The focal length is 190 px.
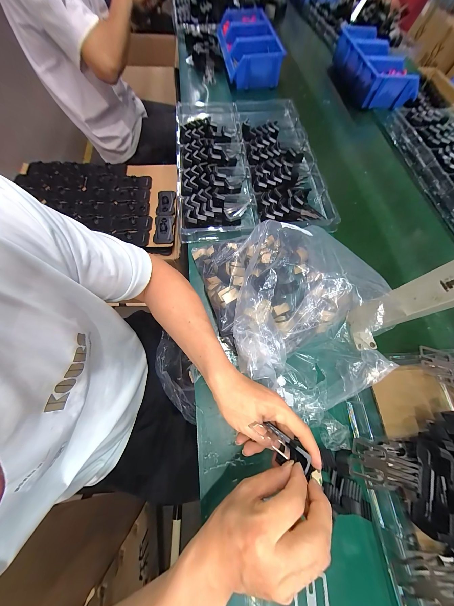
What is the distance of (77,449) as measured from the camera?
0.953ft

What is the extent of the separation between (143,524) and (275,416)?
2.157 feet

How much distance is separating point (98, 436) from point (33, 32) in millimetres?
1019

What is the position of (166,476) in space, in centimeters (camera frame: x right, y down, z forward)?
(-13.0, 37.4, 41.5)

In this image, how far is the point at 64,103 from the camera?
0.664 metres

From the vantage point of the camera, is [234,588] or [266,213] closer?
[234,588]

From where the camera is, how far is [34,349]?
8.14 inches

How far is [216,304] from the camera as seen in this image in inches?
13.66

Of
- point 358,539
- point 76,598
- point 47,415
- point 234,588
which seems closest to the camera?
point 234,588

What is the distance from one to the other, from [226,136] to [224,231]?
30.5 cm

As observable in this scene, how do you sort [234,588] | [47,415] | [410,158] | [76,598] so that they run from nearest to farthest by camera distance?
[234,588], [47,415], [76,598], [410,158]

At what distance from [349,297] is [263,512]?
329mm

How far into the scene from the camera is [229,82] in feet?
2.244

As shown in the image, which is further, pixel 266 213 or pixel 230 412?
pixel 266 213

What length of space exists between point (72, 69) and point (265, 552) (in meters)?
1.133

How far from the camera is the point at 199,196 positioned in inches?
16.86

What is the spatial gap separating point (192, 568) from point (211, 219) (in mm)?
503

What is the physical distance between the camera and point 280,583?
0.534 feet

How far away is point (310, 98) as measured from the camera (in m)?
0.705

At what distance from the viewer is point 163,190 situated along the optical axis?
0.658 meters

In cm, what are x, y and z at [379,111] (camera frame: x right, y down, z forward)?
(52.6, -66.2, 66.6)

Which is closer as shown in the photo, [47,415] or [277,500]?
[277,500]

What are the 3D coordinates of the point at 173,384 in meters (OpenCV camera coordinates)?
(-0.133, 0.202, 0.476)
